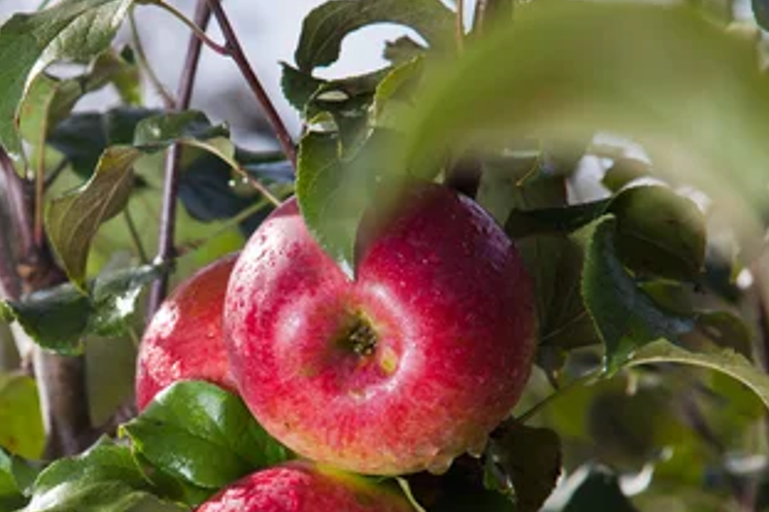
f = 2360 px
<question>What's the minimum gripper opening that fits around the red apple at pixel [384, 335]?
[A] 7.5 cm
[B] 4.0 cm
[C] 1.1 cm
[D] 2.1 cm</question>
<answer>A</answer>
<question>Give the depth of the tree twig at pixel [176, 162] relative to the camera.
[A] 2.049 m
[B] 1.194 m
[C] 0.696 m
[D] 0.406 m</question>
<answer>C</answer>
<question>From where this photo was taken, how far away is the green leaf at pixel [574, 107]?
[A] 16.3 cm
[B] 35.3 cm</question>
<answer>B</answer>
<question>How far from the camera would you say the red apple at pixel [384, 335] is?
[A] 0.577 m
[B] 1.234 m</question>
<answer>A</answer>
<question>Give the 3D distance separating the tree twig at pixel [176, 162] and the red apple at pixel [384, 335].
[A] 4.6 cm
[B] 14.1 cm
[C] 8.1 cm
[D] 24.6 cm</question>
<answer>B</answer>
